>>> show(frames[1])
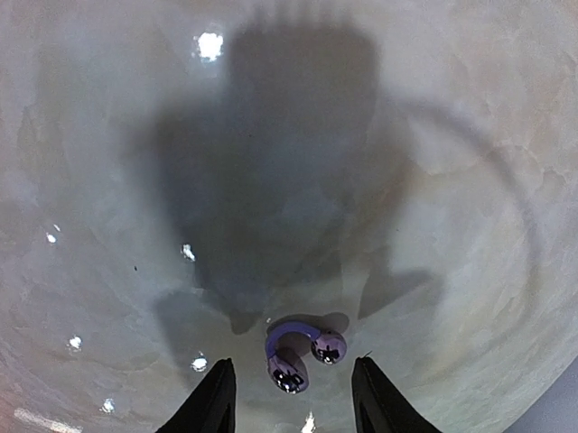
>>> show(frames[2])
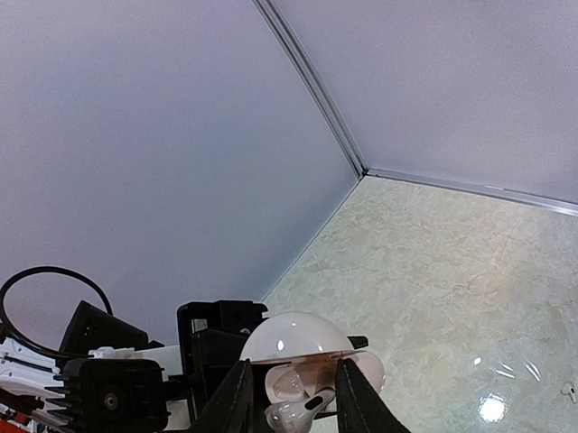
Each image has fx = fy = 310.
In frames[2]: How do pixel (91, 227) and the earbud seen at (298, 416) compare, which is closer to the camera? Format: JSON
{"result": "earbud seen at (298, 416)"}
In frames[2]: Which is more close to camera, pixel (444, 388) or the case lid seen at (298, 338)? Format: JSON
{"result": "case lid seen at (298, 338)"}
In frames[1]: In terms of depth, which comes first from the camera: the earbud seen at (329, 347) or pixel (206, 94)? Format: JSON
{"result": "pixel (206, 94)"}
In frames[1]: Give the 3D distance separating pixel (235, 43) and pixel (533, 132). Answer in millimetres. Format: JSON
{"result_mm": 101}
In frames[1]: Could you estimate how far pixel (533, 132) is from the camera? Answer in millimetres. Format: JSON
{"result_mm": 83}
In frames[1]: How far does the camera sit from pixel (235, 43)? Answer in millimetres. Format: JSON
{"result_mm": 65}
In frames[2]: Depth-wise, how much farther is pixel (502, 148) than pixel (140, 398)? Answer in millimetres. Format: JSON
{"result_mm": 382}
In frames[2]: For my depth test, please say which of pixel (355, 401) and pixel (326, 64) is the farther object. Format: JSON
{"result": "pixel (326, 64)"}
